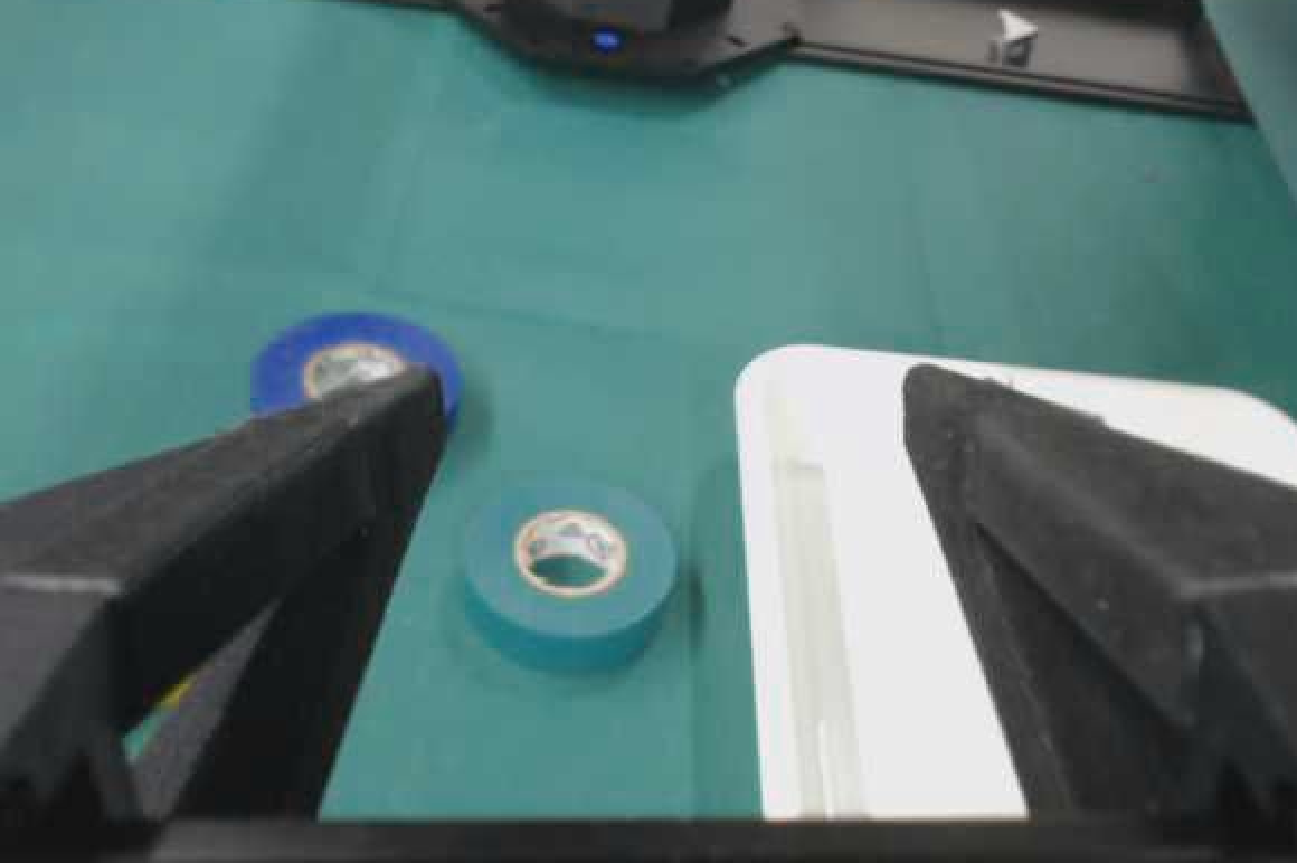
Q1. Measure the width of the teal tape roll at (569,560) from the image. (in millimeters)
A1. It measures about 66 mm.

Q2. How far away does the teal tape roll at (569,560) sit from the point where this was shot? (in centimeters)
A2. About 48.6 cm.

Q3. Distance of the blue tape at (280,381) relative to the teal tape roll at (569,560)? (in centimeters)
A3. Straight line: 12.1 cm.

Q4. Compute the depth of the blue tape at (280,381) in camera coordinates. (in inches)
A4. Somewhere near 20.0 in.

